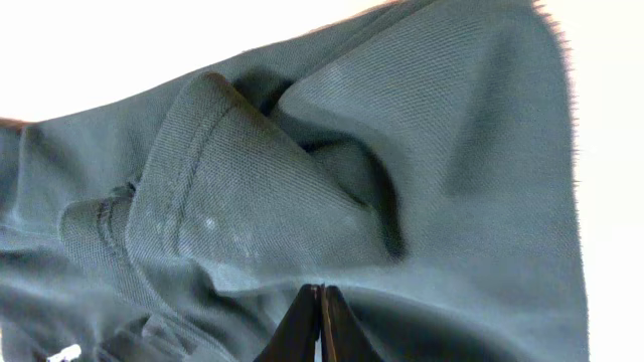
I'm checking: the point at (451, 156) further than 20cm from the camera? Yes or no?
Answer: no
Looking at this photo, what's the depth of the point at (323, 187)? Roughly is fine. Reply in plain English.
Answer: I'd say 12cm.
Looking at this photo, what's the depth of the point at (480, 225)? Roughly is fine. Reply in plain English.
Answer: Maybe 13cm.
Need depth of the point at (246, 214) from the camera. Roughly is fine. Reply in plain English.
Answer: 13cm.
Of the point at (224, 284) and the point at (49, 108), which has the smaller depth? Reply in plain English.
Answer: That would be the point at (224, 284).
Guess how far the point at (579, 199) is from the lens. Roughly is fine. Reply in plain English.
Answer: 13cm from the camera.
